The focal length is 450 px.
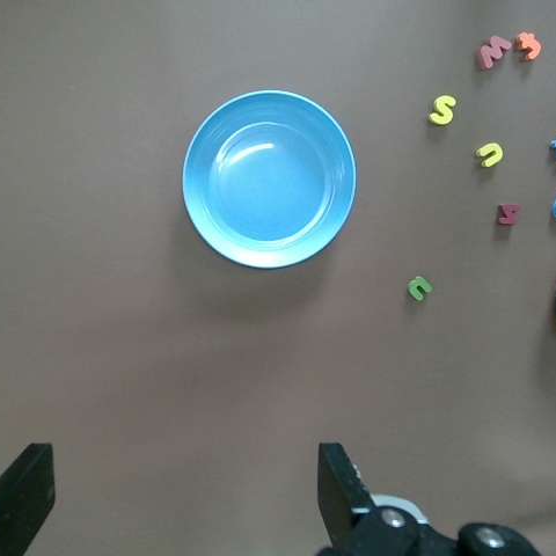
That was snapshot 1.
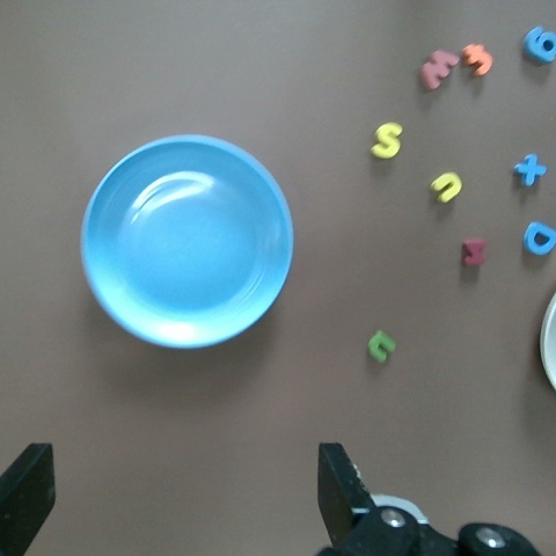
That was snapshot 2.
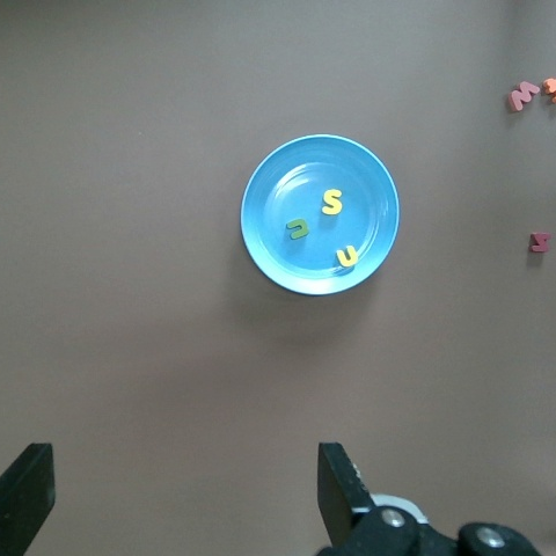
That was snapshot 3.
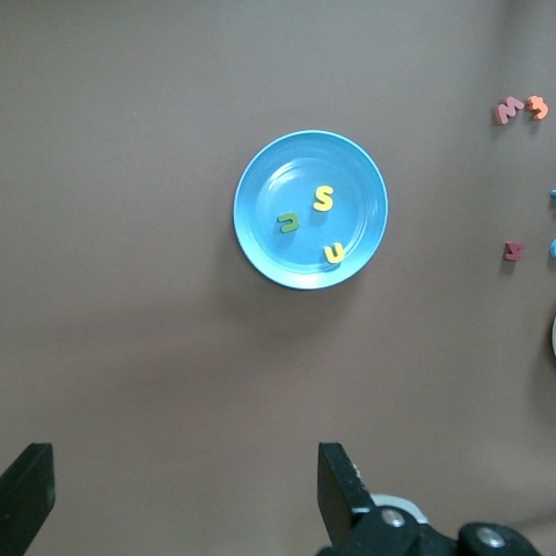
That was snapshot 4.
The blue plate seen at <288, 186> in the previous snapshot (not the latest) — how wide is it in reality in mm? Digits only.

197

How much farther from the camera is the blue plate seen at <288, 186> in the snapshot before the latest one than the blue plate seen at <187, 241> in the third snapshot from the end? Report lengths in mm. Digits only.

127

